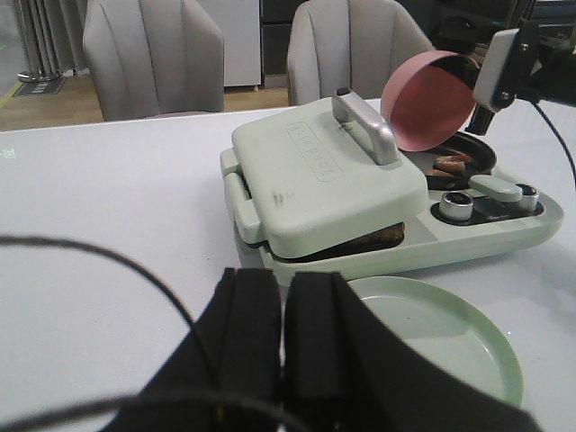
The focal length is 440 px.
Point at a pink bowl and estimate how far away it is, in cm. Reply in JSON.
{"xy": [427, 103], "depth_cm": 58.7}
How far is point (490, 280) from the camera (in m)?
0.485
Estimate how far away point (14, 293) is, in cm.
46.2
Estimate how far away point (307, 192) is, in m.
0.435
